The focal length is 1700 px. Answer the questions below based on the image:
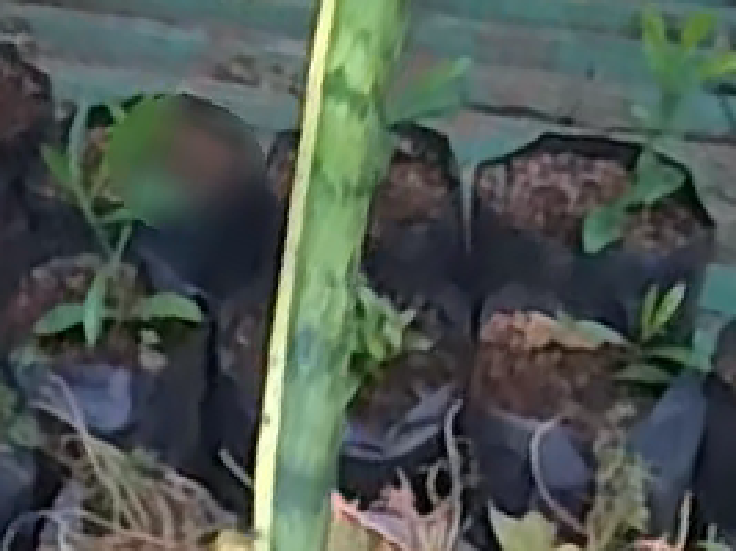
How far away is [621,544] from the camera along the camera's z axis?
97.4 cm

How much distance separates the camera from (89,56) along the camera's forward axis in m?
1.462

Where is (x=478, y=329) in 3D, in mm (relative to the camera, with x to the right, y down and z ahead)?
(69, 33, 1089)

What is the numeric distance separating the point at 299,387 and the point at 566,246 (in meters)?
0.703

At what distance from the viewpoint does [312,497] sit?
17.53 inches

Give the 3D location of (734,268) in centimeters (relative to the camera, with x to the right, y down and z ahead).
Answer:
(28.3, -0.7, 136.5)

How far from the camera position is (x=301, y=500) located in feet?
1.457

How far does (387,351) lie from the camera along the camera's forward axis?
985mm

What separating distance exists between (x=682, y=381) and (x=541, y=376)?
0.084m

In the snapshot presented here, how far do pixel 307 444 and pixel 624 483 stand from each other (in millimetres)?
557

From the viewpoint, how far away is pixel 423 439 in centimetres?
102.5

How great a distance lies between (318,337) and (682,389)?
65.5cm

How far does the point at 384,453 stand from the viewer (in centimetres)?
101.3

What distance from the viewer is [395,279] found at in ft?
3.643

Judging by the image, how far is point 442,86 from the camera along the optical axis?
1.174 metres

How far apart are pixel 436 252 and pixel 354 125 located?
2.217 ft

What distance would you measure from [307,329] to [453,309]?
25.69 inches

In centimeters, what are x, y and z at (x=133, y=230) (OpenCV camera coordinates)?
(-14.5, -2.8, 104.9)
